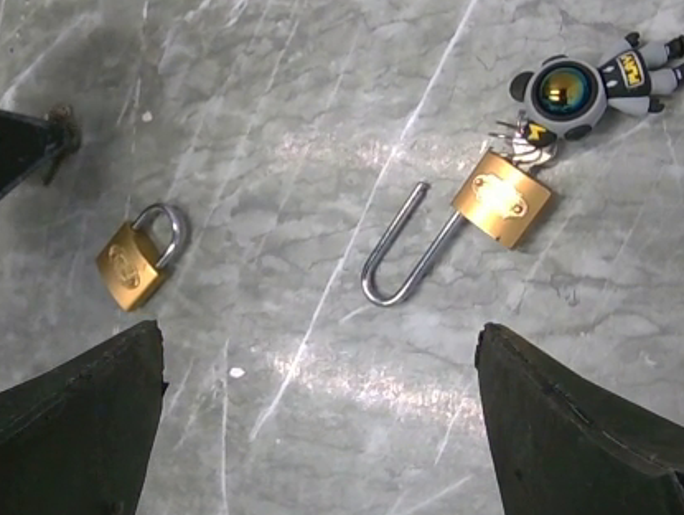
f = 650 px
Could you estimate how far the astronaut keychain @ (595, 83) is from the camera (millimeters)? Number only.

215

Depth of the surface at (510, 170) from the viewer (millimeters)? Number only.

237

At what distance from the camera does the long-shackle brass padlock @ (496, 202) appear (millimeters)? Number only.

238

